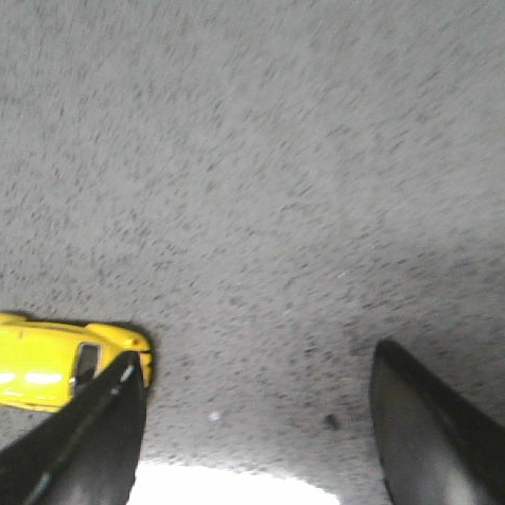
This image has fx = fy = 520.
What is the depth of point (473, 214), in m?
0.27
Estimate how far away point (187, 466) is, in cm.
25.5
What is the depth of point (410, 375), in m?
0.10
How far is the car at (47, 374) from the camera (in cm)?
24.8
